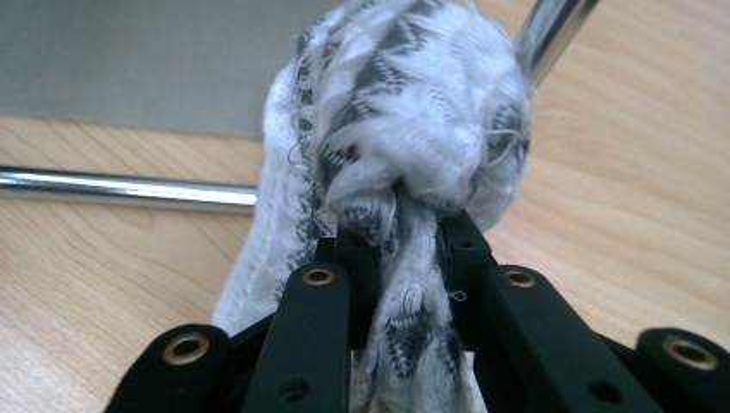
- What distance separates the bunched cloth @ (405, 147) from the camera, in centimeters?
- 7.6 cm, roughly.
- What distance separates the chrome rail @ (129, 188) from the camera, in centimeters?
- 12.5 cm, roughly.
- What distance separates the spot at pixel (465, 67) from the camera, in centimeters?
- 8.4 cm, roughly.
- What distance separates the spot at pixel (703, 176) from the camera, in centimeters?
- 17.7 cm, roughly.
